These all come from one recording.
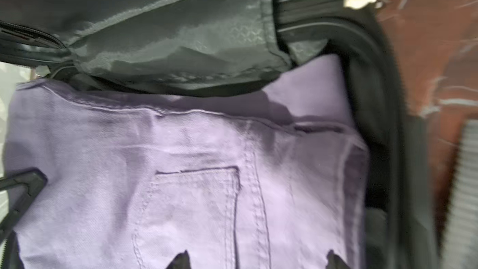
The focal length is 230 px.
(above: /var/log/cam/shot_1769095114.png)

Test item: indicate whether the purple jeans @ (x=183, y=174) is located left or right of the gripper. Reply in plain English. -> Left, judging by the image.
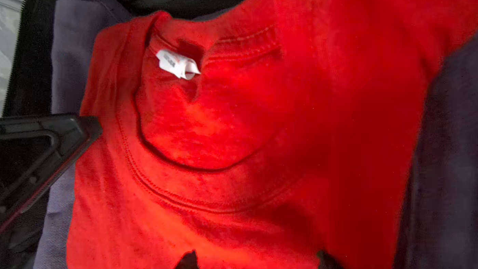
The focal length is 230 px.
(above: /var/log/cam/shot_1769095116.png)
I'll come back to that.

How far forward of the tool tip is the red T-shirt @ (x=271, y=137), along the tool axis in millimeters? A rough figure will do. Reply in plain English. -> Estimated 29mm.
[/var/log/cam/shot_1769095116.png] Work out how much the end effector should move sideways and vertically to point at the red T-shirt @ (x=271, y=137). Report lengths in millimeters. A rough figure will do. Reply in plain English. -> It needs 9mm to the right and 39mm up.
